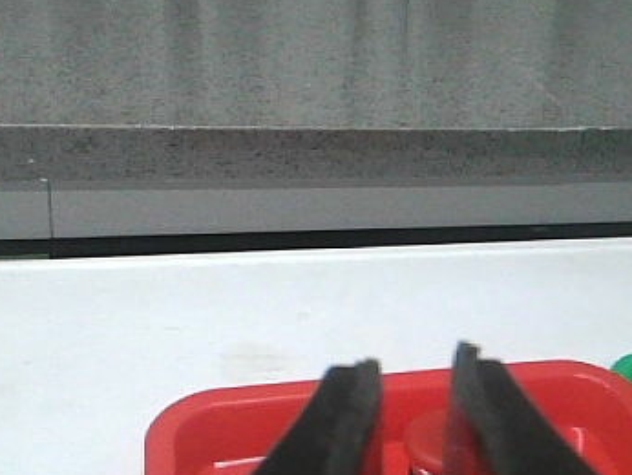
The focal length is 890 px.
The image puts the spot at (327, 110) at a depth of 644 mm.
The z-distance from the camera to the spot at (238, 474) is 457 mm.
Of the spot at (77, 274) and the spot at (532, 424), the camera is closer to the spot at (532, 424).
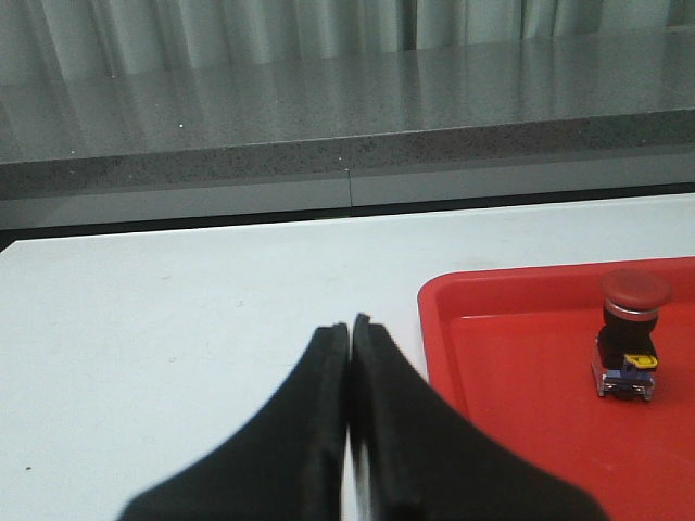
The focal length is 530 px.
The image puts the spot at (545, 155) at a depth of 581 mm.
The z-distance from the camera to the spot at (391, 172) is 613 mm.
Of the spot at (53, 405) and the spot at (212, 478), the camera is closer to the spot at (212, 478).
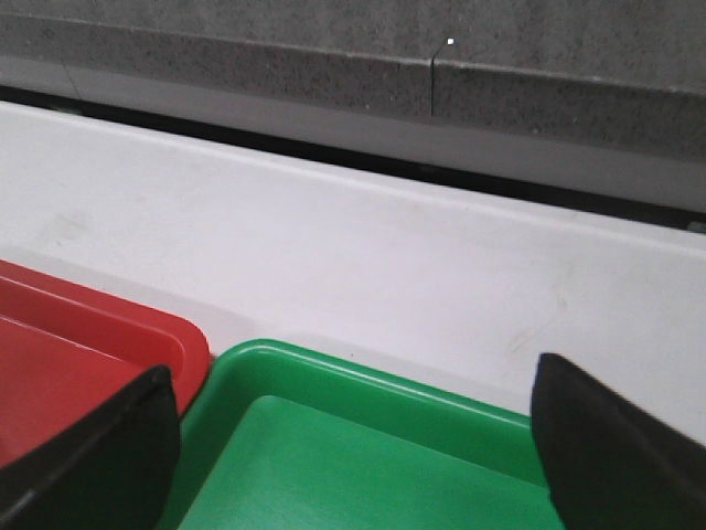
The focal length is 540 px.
The image puts the spot at (348, 339) at a depth of 320 mm.
The z-distance from the camera to the spot at (234, 272) is 371 mm.
Of the spot at (623, 71) and the spot at (629, 202), the camera is closer to the spot at (623, 71).
